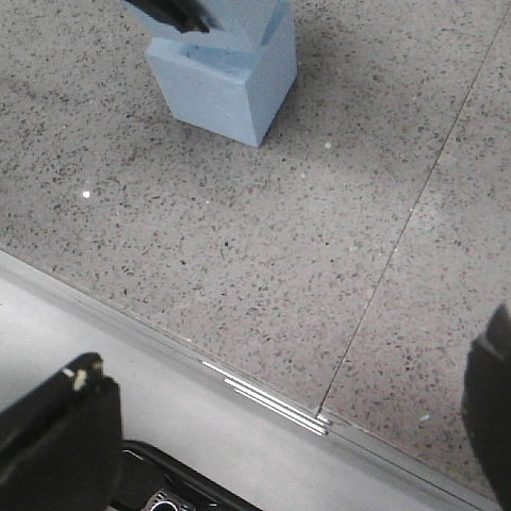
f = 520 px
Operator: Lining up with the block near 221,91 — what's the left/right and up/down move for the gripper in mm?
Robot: 33 to the left, 49 up
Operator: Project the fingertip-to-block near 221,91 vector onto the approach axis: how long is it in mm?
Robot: 189
